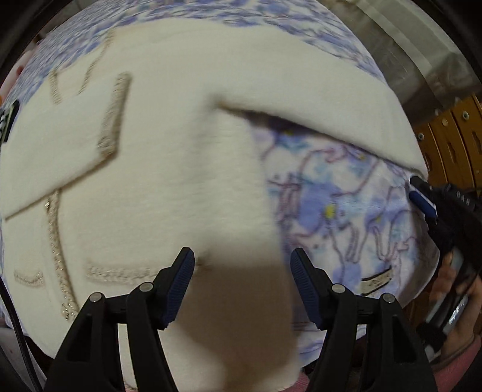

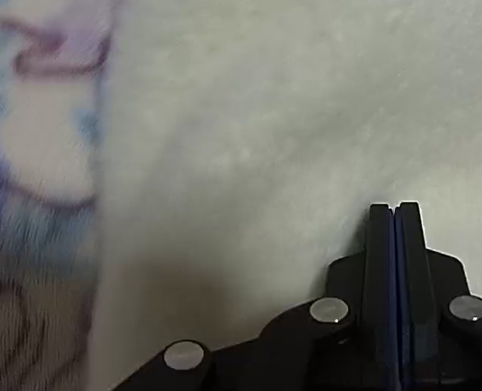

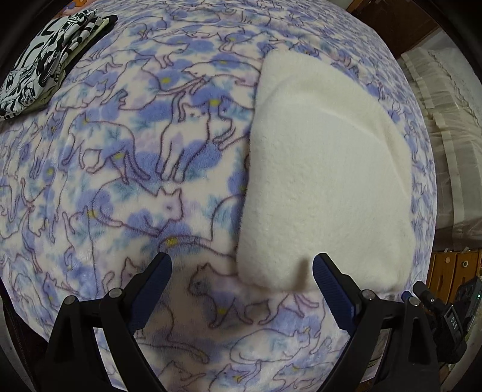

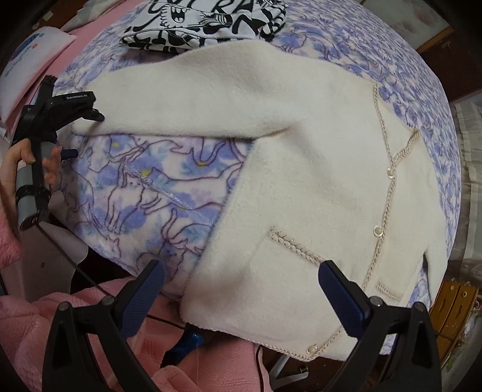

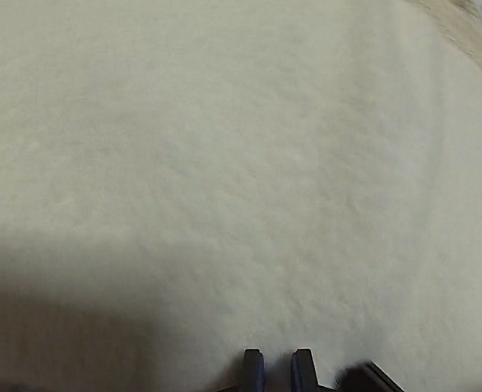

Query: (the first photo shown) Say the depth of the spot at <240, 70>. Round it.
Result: 16 cm
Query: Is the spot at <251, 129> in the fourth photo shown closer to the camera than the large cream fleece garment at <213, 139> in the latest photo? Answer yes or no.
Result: no
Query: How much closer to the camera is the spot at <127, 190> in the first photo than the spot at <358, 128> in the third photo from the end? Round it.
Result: 9 cm
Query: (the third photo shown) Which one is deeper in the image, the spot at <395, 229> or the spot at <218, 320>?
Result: the spot at <395, 229>
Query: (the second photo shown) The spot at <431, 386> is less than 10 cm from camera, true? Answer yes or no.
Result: yes
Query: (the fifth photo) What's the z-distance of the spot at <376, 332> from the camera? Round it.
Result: 12 cm
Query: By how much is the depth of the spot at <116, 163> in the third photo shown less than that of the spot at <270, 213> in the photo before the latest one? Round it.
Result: 8 cm
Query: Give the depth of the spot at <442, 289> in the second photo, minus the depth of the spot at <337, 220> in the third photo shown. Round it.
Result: -10 cm
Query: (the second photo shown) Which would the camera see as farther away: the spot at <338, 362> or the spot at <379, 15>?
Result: the spot at <379, 15>
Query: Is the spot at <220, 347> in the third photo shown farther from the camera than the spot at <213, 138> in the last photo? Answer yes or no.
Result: yes
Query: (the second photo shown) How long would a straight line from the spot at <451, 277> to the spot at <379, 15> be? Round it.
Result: 9 cm
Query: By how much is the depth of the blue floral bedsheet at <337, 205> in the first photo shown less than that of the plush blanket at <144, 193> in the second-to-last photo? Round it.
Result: 9 cm
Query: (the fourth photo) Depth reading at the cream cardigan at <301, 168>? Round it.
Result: 28 cm
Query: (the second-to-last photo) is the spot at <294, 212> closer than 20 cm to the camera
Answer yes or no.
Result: no
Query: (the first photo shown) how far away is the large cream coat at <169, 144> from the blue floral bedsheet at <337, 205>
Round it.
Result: 17 cm
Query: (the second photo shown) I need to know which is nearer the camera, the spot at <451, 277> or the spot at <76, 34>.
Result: the spot at <451, 277>
